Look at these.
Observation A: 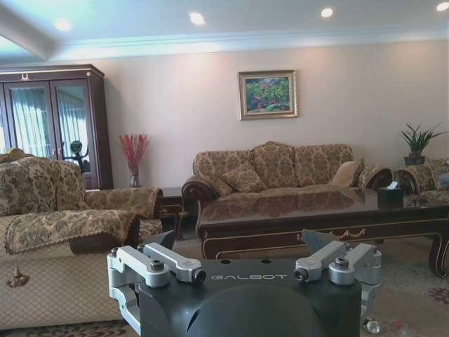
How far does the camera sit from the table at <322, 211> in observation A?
Maybe 6.0 feet.
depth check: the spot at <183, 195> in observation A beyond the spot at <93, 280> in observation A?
yes
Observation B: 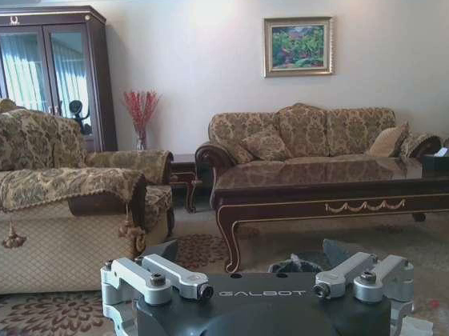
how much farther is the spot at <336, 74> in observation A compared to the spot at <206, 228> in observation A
Roughly 6.8 feet farther from the camera.
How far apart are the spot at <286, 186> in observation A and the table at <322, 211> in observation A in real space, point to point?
They're about 5.6 feet apart.
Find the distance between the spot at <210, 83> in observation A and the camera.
Maybe 12.3 feet.
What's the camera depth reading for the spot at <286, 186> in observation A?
Approximately 11.6 feet.
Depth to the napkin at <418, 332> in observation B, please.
I'd say 3.9 feet.
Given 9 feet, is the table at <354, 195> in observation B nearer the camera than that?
yes
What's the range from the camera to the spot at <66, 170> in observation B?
Roughly 5.0 feet from the viewpoint.
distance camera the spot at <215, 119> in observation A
The camera is 12.4 feet from the spot at <215, 119> in observation A.
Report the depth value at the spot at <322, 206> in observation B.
Maybe 5.8 feet.
